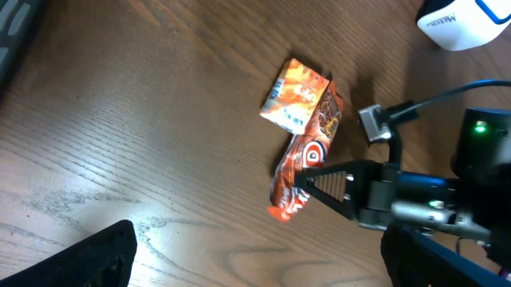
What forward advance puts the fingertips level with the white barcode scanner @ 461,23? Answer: 28.3 cm along the approach axis.
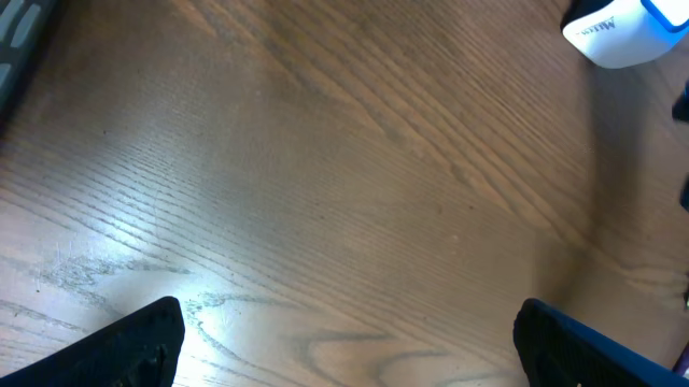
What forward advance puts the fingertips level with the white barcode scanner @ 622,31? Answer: 28.4 cm along the approach axis.
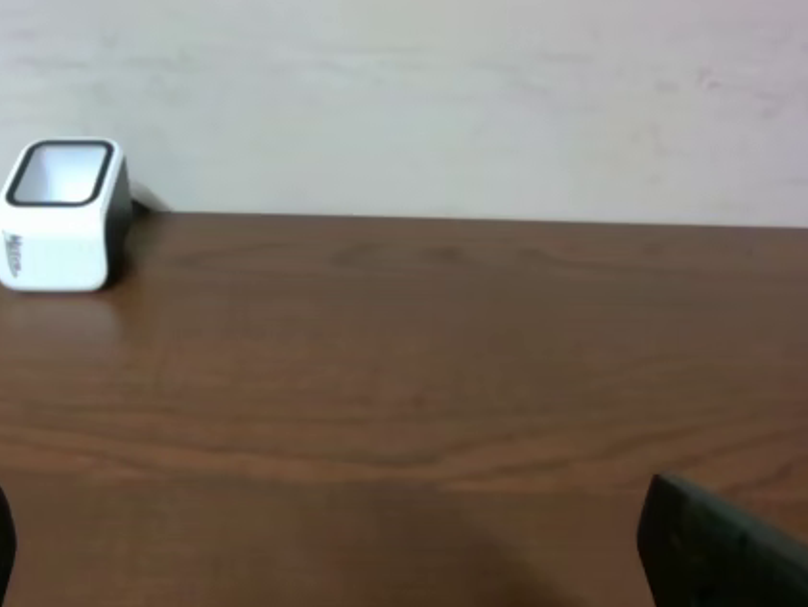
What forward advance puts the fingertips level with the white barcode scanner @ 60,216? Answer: 36.9 cm along the approach axis.
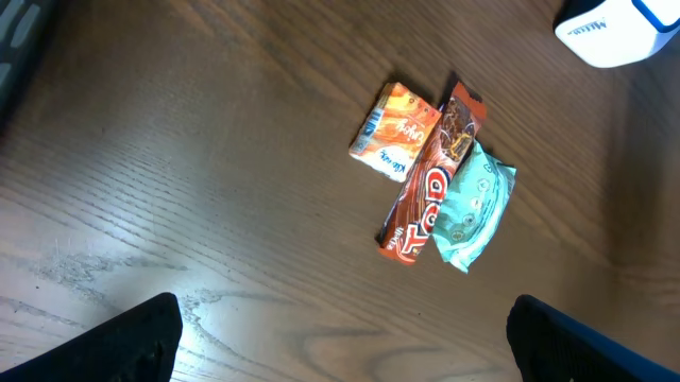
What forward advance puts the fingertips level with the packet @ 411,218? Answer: 21.7 cm along the approach axis.
